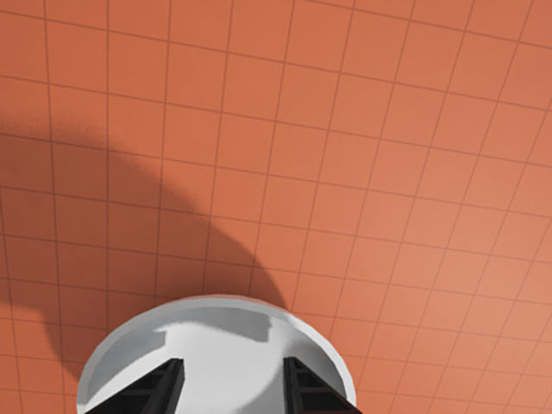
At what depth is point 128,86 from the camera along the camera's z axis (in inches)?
3.90

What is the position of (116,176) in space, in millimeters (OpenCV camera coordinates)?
(-56, -11, 107)

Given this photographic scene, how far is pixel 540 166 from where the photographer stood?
0.112 meters

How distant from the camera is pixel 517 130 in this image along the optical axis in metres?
0.107

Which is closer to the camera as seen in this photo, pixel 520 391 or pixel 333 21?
pixel 333 21

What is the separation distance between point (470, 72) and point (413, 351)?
113 millimetres

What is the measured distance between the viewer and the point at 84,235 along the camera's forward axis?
0.113m

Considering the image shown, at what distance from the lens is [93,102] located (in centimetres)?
10.0

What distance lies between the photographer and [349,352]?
13.3cm

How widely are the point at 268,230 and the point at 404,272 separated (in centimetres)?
5.7

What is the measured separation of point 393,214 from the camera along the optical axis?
115mm

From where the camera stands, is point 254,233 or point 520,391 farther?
point 520,391

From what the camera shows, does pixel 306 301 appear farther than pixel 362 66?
Yes

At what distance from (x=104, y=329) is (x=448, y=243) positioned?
0.143 metres

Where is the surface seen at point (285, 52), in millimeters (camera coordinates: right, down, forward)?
(3, -50, 98)

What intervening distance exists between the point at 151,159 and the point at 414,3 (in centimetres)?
9.9

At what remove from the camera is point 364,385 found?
0.455 ft
